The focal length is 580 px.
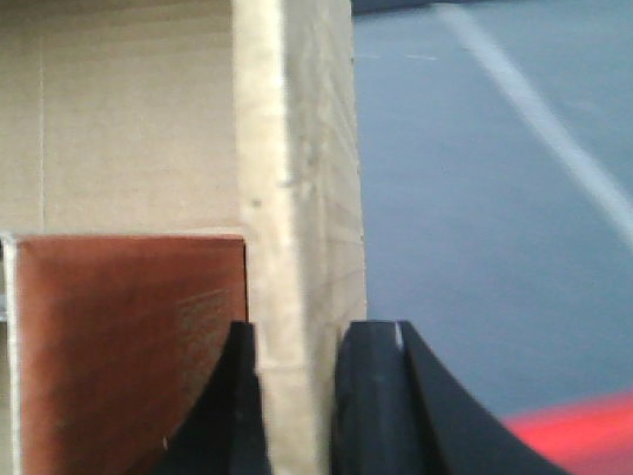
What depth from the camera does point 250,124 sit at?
0.077 m

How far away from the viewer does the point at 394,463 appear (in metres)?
0.077

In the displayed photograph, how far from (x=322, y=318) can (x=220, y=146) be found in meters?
0.214

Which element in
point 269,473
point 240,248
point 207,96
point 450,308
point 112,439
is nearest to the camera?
point 269,473

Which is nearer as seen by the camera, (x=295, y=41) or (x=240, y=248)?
(x=295, y=41)

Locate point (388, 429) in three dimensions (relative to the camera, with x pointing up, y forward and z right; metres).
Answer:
(-0.026, 0.082, 0.010)

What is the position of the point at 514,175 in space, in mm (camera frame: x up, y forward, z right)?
(75, 703, 240)

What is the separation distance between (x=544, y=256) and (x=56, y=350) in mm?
600

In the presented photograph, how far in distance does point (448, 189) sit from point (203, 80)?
455mm

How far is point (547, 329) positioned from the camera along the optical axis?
574mm

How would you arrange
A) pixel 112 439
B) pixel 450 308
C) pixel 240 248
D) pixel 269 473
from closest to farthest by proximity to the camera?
1. pixel 269 473
2. pixel 112 439
3. pixel 240 248
4. pixel 450 308

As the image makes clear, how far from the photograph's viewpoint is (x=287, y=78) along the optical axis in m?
0.077

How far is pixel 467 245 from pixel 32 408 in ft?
1.914

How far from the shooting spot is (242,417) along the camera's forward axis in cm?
8.6

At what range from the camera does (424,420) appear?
8.2 centimetres

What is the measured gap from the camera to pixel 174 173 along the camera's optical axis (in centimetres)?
28.7

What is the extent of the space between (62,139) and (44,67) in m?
0.040

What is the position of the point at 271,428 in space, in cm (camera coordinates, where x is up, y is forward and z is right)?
(-2.4, 7.6, -0.6)

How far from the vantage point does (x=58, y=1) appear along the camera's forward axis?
0.957ft

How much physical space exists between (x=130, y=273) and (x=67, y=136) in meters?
0.202

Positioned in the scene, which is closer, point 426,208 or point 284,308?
point 284,308

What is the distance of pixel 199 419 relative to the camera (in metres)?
0.086

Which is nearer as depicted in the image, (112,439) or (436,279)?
(112,439)
